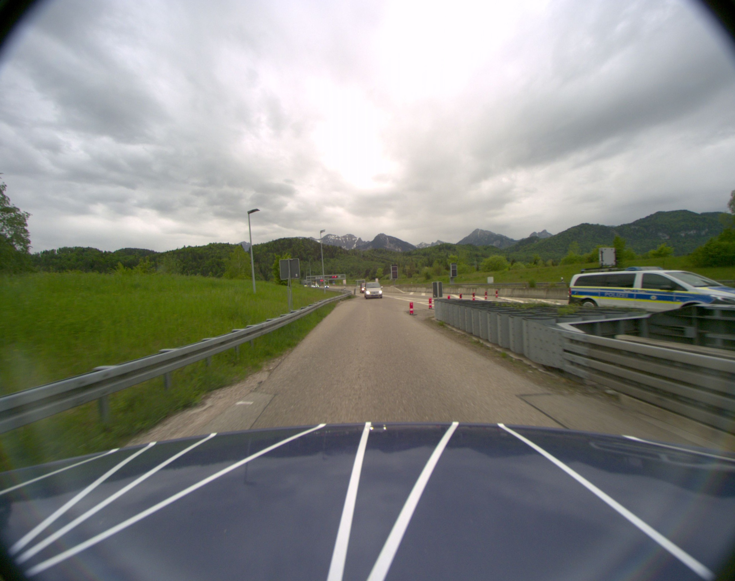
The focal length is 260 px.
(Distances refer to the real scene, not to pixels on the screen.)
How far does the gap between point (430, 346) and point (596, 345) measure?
3.59m

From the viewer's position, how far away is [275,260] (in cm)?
4459

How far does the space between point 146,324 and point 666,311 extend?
16.2m

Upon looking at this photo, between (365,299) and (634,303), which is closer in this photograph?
(634,303)

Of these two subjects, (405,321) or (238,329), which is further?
(405,321)

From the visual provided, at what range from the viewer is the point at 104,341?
5457 millimetres

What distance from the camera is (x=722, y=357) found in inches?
160

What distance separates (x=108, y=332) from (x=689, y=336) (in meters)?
11.7

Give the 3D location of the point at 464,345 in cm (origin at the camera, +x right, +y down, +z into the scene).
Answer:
(275, 149, 743)

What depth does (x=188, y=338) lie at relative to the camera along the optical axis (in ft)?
22.2

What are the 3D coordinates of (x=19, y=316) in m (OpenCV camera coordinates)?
(-7.84, 0.53, 5.80)

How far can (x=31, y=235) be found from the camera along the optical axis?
23.3 m

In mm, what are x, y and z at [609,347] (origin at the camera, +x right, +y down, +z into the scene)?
(4466, 994, 4791)

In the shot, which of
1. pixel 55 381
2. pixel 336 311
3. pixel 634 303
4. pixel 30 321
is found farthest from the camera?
pixel 336 311

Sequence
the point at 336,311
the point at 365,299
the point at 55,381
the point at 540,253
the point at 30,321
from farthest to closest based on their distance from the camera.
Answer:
the point at 540,253
the point at 365,299
the point at 336,311
the point at 30,321
the point at 55,381

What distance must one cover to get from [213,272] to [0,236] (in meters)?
17.2

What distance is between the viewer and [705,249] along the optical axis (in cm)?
2982

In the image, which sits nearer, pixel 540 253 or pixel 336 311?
pixel 336 311

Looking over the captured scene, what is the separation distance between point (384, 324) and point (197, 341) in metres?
7.14

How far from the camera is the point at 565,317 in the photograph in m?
5.85

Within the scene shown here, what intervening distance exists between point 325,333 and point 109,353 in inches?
230

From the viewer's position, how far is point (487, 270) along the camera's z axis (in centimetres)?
7293

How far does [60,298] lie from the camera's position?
838 cm
